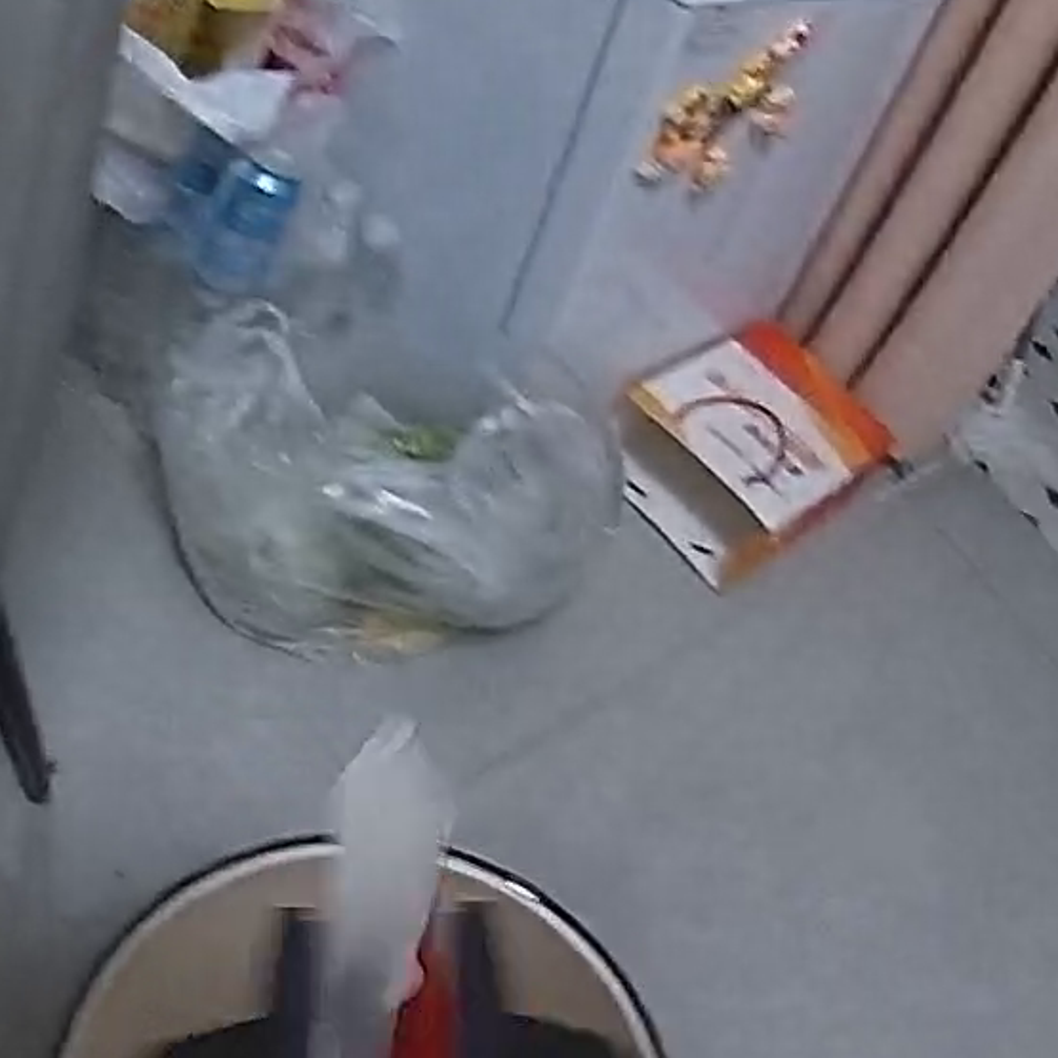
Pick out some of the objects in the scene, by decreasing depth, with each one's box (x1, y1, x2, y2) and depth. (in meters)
1. cardboard box: [623, 324, 892, 587]; 1.111 m
2. clear plastic bag: [154, 301, 620, 652]; 0.887 m

